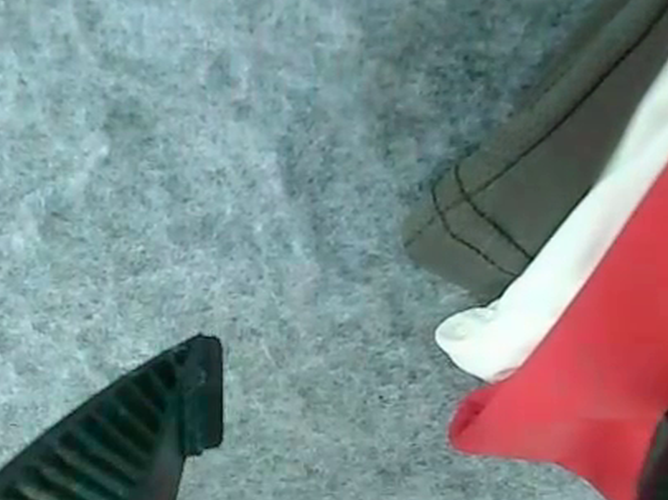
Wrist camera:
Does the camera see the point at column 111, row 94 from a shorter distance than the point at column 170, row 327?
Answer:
yes
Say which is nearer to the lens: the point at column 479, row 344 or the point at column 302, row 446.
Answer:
the point at column 479, row 344
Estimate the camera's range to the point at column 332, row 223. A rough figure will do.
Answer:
162 mm
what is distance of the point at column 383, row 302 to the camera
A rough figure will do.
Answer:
173 mm
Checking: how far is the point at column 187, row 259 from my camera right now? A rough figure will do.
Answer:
166 mm
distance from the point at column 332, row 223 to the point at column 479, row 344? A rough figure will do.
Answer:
40 mm
